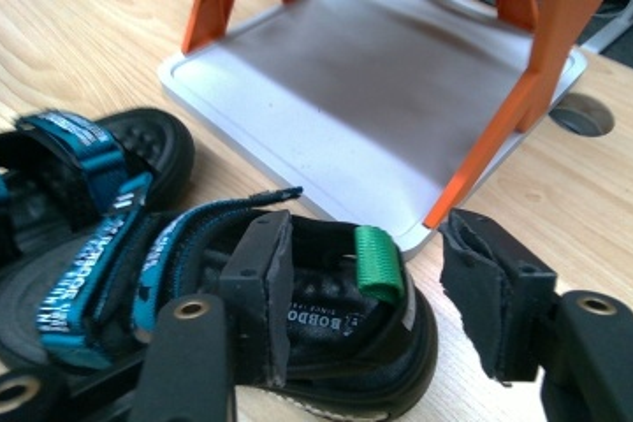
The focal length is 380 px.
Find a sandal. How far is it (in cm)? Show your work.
Position in the image: (48, 171)
Edge pixels: (19, 118), (80, 229)
Span in the image = sqrt((80 - 19)^2 + (229 - 118)^2) = 127 px
Physical span ≈ 6.7 cm
Distance = focal length * physical span / span in the image = 380 * 6.7 / 127 = 20.0 cm
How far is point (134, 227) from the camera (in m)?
0.163
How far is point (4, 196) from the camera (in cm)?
16.4
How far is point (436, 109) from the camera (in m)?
0.270
